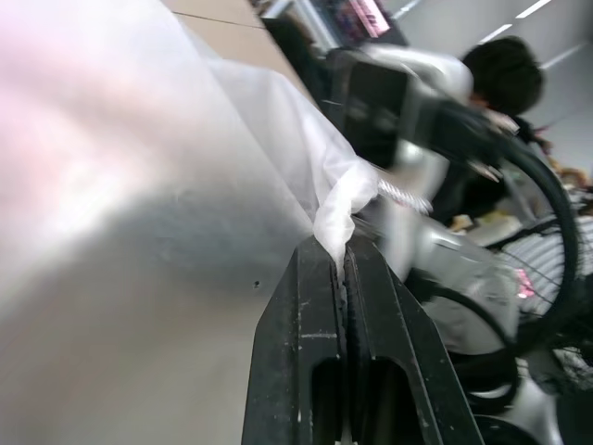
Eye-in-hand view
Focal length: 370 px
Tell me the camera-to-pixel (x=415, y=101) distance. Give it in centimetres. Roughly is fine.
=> 13 centimeters.
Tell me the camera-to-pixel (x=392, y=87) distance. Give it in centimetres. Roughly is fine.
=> 13 centimeters.
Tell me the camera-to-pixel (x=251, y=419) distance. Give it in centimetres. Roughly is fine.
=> 5 centimeters.
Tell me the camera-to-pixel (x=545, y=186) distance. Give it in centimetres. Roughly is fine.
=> 13 centimeters.
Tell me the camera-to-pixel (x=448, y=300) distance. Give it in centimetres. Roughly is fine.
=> 20 centimeters.
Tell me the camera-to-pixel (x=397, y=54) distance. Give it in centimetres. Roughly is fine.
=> 14 centimeters.
